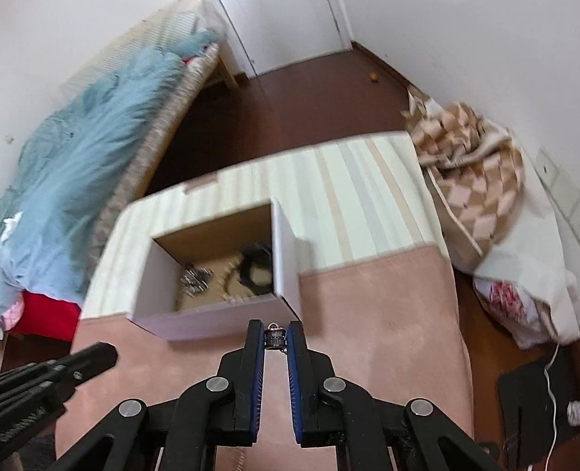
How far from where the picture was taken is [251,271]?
34.2 cm

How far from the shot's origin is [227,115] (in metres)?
1.773

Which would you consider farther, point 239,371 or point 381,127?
point 381,127

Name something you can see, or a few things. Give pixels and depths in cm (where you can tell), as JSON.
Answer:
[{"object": "box", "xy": [211, 320], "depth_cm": 26.8}, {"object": "checkered blanket", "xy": [474, 183], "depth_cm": 61.5}, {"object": "silver necklace", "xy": [275, 336]}]

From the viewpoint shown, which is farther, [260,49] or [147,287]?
[260,49]

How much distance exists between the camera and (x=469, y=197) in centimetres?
60.8

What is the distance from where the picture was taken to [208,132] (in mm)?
1704

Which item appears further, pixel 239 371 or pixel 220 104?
pixel 220 104

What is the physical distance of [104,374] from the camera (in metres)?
0.313

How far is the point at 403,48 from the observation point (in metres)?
1.130

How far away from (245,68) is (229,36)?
334 millimetres

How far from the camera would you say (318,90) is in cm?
162.3

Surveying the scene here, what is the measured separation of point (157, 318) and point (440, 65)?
3.994 feet

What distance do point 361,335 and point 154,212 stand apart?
0.440 meters

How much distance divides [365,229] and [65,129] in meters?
2.109

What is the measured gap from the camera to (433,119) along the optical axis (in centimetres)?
67.2

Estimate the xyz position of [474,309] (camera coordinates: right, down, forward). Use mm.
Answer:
(489, 183, 616)

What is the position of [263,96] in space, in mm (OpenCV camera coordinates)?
(-169, -970, 1806)
